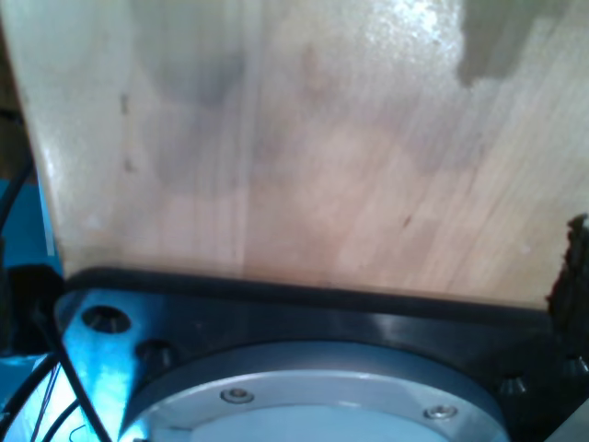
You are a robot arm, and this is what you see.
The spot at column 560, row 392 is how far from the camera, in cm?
15.8 cm.
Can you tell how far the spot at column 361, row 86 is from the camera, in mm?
98 mm.
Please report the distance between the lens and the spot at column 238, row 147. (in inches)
4.2 in.
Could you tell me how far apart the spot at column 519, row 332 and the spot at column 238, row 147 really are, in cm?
8.4 cm.
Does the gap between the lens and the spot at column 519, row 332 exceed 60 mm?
Yes.
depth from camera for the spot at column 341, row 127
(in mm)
104 mm.
